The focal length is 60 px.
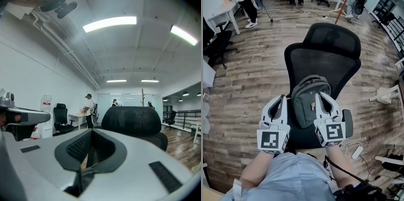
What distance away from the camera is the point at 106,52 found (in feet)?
7.722

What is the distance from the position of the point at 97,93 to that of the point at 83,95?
5.755 ft

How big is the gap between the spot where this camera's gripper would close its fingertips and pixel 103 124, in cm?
28.1

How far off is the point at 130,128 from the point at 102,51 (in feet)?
10.317

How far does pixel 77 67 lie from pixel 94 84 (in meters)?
1.813

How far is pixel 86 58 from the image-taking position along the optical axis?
8.737ft

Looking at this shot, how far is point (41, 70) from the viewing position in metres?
1.013

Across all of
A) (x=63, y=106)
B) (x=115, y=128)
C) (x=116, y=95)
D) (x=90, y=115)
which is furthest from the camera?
(x=116, y=95)

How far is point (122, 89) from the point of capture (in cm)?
439.9

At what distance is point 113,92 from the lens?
178.38 inches

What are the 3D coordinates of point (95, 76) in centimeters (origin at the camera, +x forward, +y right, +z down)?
(424.1, -31.4, -179.0)

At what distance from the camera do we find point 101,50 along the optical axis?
2.217m

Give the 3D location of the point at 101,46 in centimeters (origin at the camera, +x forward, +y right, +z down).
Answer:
(198.9, 11.2, -231.0)

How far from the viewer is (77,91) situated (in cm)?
272.8

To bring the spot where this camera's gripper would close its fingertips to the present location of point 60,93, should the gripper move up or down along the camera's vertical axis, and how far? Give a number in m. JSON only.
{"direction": "up", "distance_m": 0.307}

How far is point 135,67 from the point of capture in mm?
3151

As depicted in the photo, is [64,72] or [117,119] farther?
[64,72]

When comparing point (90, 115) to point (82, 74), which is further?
point (82, 74)

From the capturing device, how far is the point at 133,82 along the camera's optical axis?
4.254m

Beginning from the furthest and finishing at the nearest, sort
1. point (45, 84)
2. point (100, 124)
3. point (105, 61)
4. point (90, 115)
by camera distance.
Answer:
point (100, 124) → point (105, 61) → point (90, 115) → point (45, 84)

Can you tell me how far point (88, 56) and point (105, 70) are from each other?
1.503 meters

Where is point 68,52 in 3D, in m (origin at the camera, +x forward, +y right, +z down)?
(1.324, -0.938, -1.465)

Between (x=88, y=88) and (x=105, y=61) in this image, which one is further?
(x=88, y=88)

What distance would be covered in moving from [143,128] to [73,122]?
2.707 m

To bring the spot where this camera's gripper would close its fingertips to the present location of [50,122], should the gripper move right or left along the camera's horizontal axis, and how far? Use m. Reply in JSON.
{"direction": "left", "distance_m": 1.238}

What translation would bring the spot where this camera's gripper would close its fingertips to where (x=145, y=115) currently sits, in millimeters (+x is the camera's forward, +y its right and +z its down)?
(193, 278, 31)

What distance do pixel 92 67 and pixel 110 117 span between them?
363.4 centimetres
